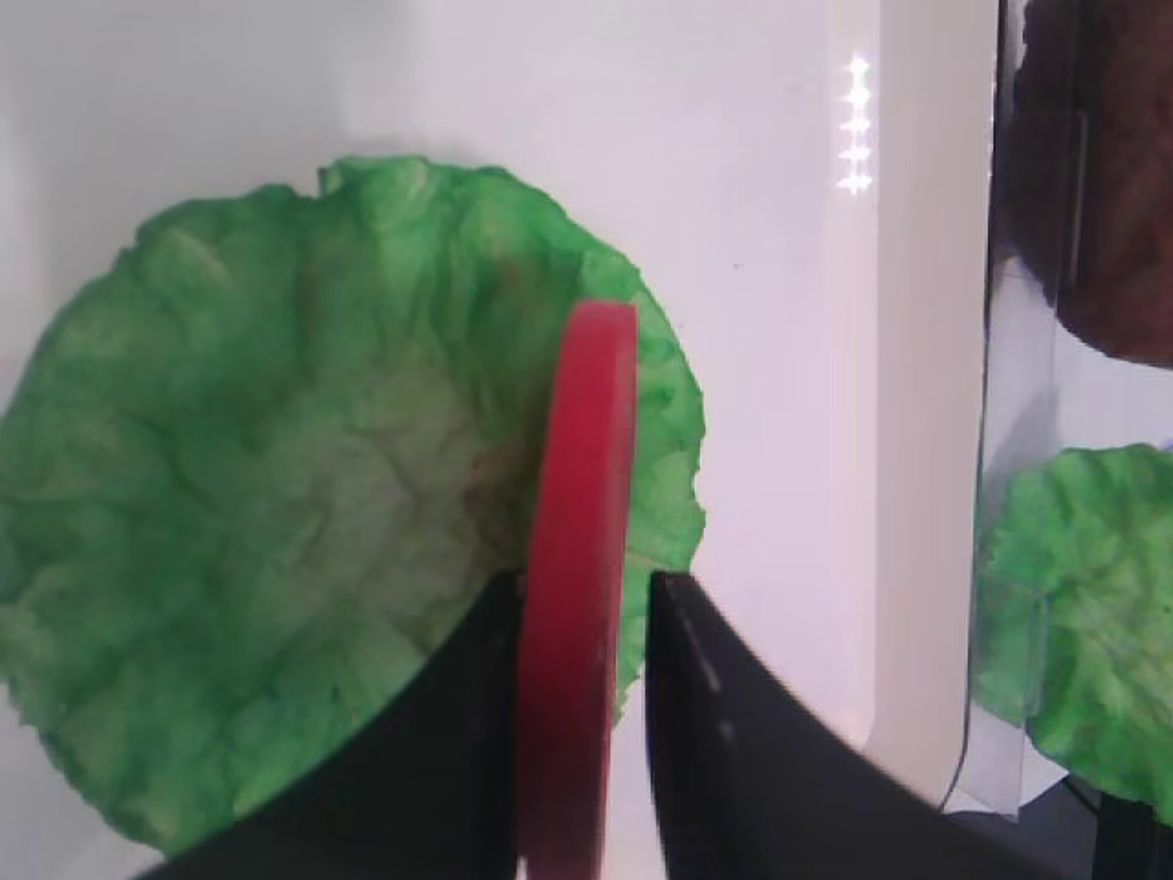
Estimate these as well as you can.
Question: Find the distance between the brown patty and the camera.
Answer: 7.8 inches.

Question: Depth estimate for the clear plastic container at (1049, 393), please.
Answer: 10.9 inches.

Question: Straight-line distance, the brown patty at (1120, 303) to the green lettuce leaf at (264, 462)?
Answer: 7.1 inches.

